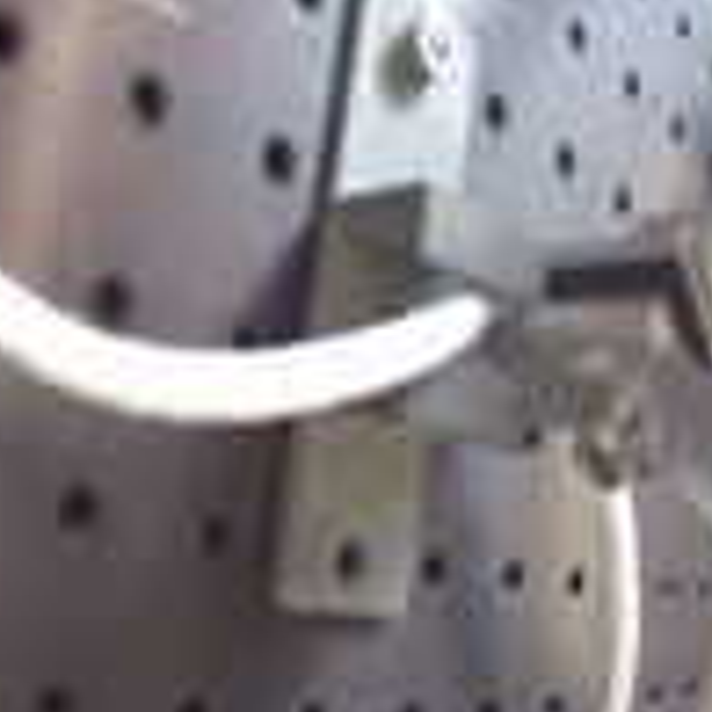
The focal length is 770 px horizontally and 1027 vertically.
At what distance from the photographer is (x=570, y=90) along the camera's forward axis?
17.3 cm

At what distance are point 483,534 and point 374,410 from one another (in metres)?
0.058

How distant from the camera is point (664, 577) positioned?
20.7 cm

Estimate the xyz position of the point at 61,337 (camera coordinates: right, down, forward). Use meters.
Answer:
(-0.035, -0.002, 0.086)

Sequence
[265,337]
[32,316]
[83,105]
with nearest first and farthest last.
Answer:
1. [32,316]
2. [83,105]
3. [265,337]

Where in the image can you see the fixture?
[352, 410]

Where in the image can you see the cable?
[61, 345]

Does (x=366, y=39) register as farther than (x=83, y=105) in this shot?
Yes

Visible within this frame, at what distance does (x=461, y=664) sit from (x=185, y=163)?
9.7 centimetres

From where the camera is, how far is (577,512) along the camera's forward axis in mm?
180

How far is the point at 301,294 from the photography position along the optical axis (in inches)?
5.18

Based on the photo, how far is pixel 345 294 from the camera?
5.14 inches

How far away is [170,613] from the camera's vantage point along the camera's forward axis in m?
0.119

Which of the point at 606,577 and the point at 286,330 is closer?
the point at 286,330

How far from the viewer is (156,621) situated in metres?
0.118

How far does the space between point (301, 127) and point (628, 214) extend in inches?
3.97

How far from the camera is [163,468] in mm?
118

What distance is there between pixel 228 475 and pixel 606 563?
110 millimetres

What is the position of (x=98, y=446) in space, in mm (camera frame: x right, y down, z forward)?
(-39, 10, 111)
